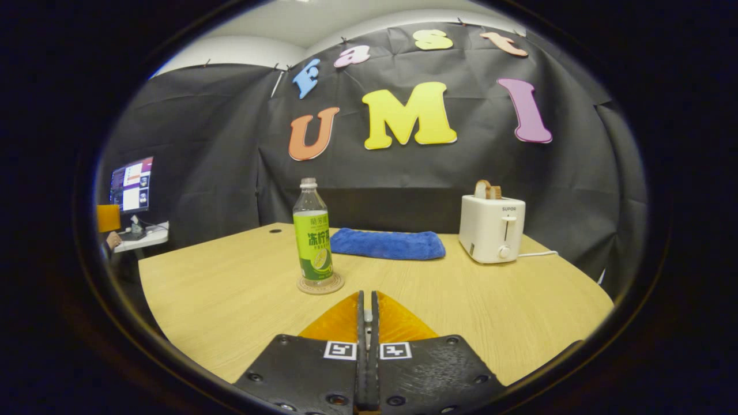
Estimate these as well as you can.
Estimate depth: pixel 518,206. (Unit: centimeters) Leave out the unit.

30.1

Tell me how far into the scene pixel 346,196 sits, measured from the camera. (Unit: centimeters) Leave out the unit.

73.7

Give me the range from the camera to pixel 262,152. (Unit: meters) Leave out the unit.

0.959

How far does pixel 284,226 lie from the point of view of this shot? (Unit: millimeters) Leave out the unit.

830

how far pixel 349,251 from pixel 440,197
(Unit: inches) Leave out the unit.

14.0

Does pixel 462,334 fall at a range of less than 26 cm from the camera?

yes

